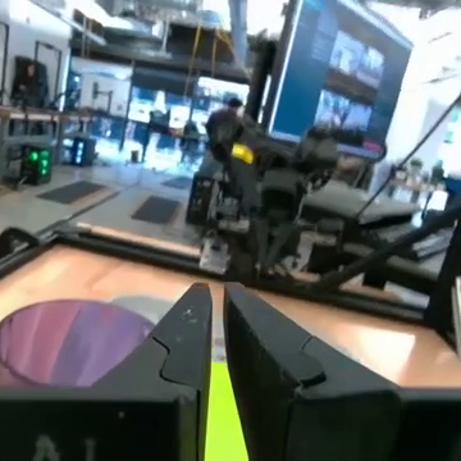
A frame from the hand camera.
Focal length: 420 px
[INFO] the cup at (x=71, y=339) offset left or right of the jaws: 3 inches to the left.
[INFO] Hand cam up/down from the tool axis for the cup at (x=71, y=339): Down.
[INFO] the cup at (x=71, y=339) forward offset from the gripper tips along the approach axis: 5 inches.
